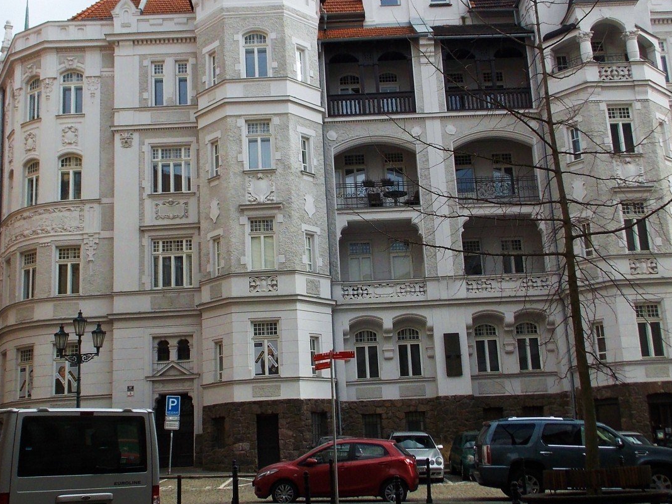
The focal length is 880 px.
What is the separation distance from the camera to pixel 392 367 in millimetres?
37055

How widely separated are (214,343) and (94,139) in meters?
10.6

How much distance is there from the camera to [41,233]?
1469 inches

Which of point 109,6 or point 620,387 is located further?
point 109,6

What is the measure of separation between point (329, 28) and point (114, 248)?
1510cm

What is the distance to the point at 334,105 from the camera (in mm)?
39627

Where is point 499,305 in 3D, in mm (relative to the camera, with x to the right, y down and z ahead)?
(6998, 2260, 37454)

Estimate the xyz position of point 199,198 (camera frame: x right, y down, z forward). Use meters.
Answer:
(-5.80, -2.30, 37.37)

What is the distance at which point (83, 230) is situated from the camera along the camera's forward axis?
37.1m

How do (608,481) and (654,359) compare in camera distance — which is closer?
(608,481)

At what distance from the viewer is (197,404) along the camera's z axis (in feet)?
118

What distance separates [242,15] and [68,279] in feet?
43.8

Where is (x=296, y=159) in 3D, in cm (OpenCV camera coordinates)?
(-162, -384, 3615)

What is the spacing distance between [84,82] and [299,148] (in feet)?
34.0

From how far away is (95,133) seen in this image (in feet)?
125

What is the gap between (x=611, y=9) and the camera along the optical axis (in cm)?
3834

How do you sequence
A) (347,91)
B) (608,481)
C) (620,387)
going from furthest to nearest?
(347,91), (620,387), (608,481)

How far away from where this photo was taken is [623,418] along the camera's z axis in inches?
1348

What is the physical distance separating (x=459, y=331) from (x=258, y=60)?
14.3 metres

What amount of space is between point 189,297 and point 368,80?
1326cm

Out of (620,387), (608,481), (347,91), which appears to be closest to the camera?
(608,481)

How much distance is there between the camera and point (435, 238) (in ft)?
126
